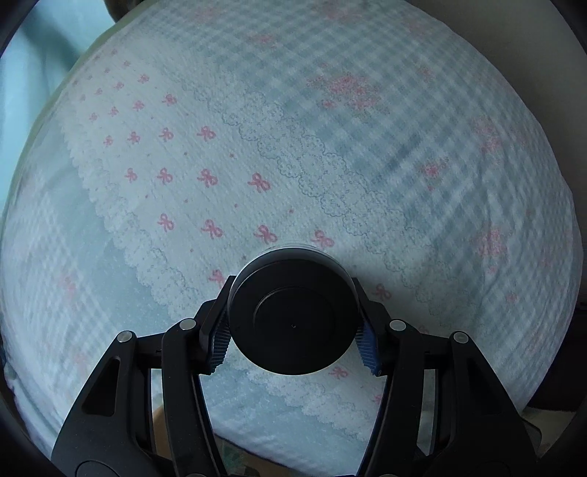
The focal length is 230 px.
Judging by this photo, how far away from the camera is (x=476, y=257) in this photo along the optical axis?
0.158m

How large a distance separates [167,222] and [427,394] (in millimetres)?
304

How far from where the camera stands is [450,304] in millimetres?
158

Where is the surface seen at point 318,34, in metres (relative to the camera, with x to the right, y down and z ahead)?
(0.026, -0.192, 0.165)

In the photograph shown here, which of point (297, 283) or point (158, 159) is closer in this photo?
point (297, 283)

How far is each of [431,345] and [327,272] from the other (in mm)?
53

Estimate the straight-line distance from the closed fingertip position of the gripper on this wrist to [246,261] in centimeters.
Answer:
4.6

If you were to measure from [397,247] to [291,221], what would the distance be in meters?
0.084

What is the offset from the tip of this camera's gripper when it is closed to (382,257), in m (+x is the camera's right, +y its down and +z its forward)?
(0.068, -0.011, 0.030)

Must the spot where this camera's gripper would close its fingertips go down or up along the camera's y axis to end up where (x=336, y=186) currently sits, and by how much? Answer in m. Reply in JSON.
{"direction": "up", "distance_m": 0.064}

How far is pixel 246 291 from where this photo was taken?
8.7 centimetres

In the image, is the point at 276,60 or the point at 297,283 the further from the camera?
the point at 276,60

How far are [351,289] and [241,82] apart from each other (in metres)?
0.184

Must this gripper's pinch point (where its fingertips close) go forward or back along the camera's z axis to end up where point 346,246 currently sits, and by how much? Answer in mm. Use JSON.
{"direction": "forward", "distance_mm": 31}

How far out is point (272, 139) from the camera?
164mm

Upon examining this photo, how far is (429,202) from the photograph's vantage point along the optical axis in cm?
16.0

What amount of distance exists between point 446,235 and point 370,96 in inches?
5.31

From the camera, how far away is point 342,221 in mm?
162

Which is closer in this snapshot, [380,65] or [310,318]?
[310,318]

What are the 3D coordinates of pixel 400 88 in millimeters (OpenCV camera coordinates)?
(99, -126, 162)

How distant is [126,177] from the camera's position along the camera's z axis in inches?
6.44

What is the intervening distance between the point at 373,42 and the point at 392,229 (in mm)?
192

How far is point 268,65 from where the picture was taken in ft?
0.542

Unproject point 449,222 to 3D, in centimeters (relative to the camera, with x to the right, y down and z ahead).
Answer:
(13.3, -0.3, 15.9)

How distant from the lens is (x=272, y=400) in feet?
0.520
